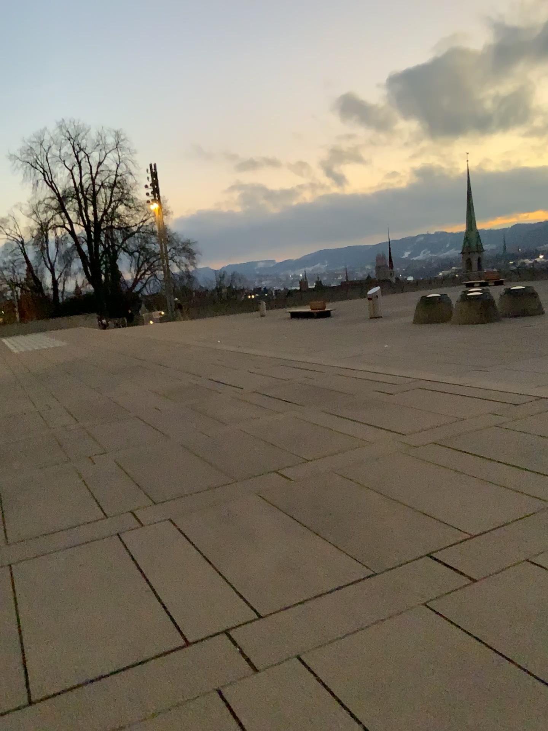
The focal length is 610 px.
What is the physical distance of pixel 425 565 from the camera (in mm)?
3492

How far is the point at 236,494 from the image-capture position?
497cm

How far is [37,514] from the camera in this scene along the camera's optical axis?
4.95m

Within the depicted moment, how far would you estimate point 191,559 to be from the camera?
12.8ft

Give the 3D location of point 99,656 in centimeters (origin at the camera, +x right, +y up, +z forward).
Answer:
(-84, -146, 297)

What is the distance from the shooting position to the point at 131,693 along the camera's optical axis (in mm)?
2676

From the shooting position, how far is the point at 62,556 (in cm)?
413

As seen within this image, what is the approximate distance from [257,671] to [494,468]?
279 cm

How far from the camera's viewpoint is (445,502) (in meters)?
4.32

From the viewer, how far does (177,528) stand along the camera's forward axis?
4.43 meters

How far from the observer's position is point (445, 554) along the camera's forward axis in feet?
11.8

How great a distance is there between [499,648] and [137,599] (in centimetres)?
195

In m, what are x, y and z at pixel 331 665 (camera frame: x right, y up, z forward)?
(0.26, -1.37, 2.70)

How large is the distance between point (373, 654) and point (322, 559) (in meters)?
0.98

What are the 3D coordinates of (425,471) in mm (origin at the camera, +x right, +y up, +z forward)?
(1247, -929, 4965)
